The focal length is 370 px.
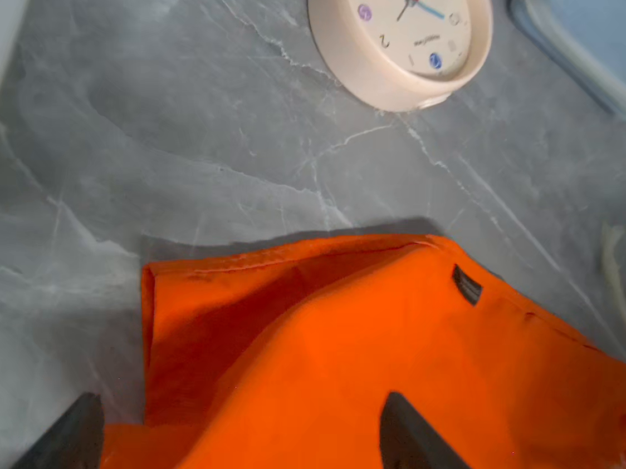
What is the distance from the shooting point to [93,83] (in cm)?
17.3

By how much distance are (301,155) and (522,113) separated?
0.719 feet

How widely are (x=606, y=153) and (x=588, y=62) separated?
8.6 centimetres

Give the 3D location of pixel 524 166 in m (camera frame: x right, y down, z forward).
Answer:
(0.167, -0.054, 0.336)

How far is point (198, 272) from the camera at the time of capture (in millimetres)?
178

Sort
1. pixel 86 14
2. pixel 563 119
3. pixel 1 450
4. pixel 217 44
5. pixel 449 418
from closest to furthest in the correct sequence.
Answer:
1. pixel 1 450
2. pixel 86 14
3. pixel 217 44
4. pixel 449 418
5. pixel 563 119

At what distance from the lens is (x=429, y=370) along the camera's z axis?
253 mm

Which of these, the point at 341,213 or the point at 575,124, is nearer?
the point at 341,213

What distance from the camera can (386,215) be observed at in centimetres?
25.9

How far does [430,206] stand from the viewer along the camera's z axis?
0.915ft

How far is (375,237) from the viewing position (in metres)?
0.242

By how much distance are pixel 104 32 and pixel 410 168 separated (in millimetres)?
210

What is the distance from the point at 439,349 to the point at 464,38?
0.634 feet

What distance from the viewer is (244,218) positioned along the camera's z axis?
0.208 metres

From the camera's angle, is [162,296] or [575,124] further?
[575,124]

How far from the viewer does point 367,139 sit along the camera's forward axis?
0.848 ft

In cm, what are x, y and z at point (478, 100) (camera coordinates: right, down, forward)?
(12.8, -10.2, 31.9)

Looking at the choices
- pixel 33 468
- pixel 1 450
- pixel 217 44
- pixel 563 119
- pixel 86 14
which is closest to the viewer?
pixel 33 468

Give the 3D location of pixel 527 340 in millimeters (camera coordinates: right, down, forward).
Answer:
(144, 67, 296)

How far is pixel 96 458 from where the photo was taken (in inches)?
3.40

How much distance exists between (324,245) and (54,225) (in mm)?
144

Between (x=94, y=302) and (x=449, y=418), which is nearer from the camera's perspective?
(x=94, y=302)

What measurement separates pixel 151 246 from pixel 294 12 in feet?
0.564
